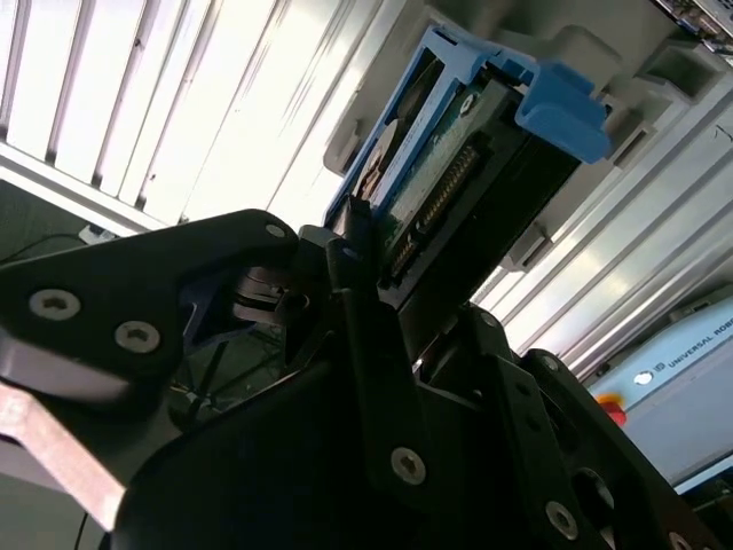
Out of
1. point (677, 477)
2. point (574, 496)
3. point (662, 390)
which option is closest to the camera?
point (574, 496)

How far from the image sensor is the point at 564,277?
43.4 cm

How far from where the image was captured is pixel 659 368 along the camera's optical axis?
437 millimetres

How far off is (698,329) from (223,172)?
0.45 m

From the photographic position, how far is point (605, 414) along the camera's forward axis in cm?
10.7

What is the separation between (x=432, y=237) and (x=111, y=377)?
7.9 centimetres

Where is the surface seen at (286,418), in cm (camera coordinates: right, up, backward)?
(-1.2, -2.3, -7.2)

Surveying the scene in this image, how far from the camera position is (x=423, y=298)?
123 mm

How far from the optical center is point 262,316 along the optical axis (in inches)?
4.26

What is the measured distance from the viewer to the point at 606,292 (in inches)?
17.35

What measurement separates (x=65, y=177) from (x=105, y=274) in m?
0.40

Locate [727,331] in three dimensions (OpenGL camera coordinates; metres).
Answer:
(0.334, -0.054, -0.413)

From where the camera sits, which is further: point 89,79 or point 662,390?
point 662,390

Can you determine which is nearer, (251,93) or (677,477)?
(251,93)

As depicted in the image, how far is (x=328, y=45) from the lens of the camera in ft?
1.10

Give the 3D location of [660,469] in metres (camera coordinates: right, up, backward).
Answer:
(0.346, -0.230, -0.525)

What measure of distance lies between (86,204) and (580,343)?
19.78 inches

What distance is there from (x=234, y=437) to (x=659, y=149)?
0.42m

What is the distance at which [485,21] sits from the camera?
0.32m

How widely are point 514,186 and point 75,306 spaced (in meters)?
0.09

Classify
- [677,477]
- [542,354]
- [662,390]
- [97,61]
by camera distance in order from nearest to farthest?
[542,354]
[97,61]
[662,390]
[677,477]

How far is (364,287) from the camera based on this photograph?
0.352 ft

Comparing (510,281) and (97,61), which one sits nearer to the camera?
(97,61)
